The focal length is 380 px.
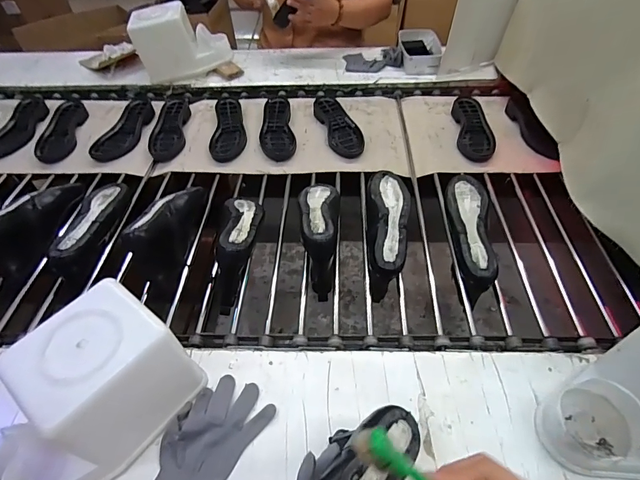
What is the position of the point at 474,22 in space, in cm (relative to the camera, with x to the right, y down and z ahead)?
(43.6, -61.3, 107.5)

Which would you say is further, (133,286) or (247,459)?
(133,286)

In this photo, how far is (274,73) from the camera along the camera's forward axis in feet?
3.881

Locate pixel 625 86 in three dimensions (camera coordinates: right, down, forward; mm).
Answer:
(548, -275, 685)

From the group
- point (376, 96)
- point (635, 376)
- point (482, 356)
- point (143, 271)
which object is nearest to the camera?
point (635, 376)

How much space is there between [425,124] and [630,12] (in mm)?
447

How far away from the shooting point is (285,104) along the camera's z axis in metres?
1.055

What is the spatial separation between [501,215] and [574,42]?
390 mm

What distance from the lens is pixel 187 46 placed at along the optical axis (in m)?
1.116

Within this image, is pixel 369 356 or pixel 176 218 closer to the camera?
pixel 369 356

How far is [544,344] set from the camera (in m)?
0.617

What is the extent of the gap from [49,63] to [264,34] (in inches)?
28.45

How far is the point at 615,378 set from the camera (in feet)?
1.554

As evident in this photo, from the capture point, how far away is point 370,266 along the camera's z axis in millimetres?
721

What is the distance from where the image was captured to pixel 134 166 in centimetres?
94.9

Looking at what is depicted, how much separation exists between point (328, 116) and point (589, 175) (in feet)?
2.025

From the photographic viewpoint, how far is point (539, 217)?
2.684 feet

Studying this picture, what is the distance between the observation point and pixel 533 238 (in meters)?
0.772

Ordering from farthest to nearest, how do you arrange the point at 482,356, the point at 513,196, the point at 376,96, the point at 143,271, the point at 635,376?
1. the point at 376,96
2. the point at 513,196
3. the point at 143,271
4. the point at 482,356
5. the point at 635,376

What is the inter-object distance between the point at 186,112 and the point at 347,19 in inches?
22.85

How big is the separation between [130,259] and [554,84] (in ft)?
3.210

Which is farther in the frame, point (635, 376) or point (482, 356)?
point (482, 356)

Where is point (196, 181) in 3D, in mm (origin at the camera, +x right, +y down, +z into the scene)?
(-297, -140, 915)
